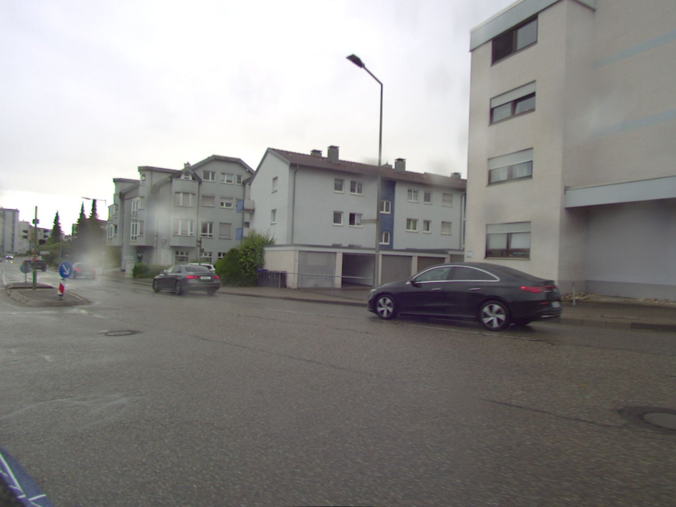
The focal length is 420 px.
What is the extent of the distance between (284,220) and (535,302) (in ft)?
84.5

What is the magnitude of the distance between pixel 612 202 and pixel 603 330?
9331 millimetres

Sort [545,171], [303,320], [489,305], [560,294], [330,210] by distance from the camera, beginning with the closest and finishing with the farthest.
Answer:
[560,294]
[489,305]
[303,320]
[545,171]
[330,210]

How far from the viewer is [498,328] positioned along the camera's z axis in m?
9.16

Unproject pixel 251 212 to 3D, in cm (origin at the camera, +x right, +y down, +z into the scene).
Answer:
(-817, -376, 3967)

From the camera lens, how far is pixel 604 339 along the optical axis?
7925 millimetres

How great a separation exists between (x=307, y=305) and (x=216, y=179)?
116ft

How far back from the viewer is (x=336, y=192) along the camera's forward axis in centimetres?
3430

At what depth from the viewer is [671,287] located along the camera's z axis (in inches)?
571

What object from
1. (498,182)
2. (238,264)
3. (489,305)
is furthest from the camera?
(238,264)

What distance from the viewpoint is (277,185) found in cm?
3436

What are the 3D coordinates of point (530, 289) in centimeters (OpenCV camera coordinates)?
(384, 69, 845)

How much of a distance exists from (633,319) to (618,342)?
10.9 ft

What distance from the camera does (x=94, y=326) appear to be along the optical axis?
9.91 meters

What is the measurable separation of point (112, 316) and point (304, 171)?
2292 centimetres

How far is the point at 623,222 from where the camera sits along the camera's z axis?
1608 cm

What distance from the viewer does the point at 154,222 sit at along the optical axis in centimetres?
4884

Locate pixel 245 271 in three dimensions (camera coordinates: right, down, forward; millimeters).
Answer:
(-6129, 1148, 27900)

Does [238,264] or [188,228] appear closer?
[238,264]

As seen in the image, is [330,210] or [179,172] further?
[179,172]

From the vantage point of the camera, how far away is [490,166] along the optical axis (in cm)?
1956

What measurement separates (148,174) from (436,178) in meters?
32.5

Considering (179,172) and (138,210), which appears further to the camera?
(138,210)
